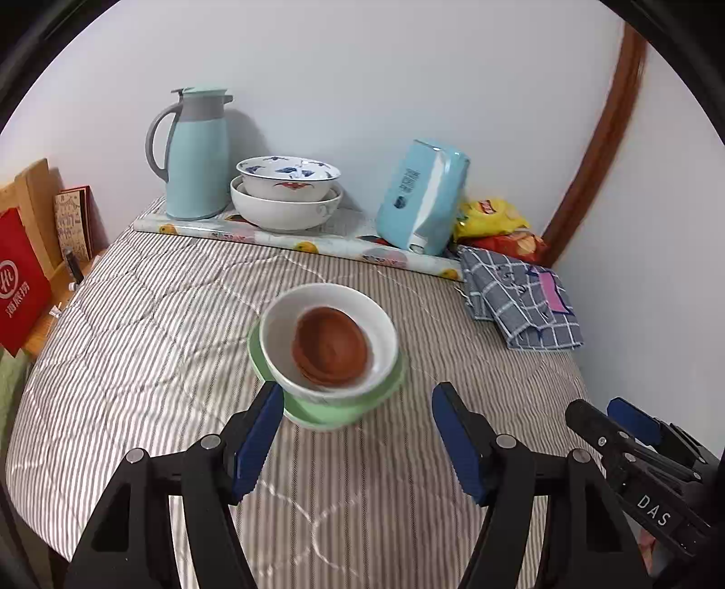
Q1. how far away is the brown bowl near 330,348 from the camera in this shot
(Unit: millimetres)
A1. Close to 255 mm.

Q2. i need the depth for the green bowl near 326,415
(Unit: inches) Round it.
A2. Depth: 9 in.

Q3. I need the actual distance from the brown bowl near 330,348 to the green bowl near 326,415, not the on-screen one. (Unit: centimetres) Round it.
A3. 6 cm or so.

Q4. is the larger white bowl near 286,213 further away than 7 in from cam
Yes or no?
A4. Yes

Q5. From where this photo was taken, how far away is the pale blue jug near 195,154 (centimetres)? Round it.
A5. Close to 34 cm.

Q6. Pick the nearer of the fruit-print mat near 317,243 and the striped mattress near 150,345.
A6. The striped mattress is closest.

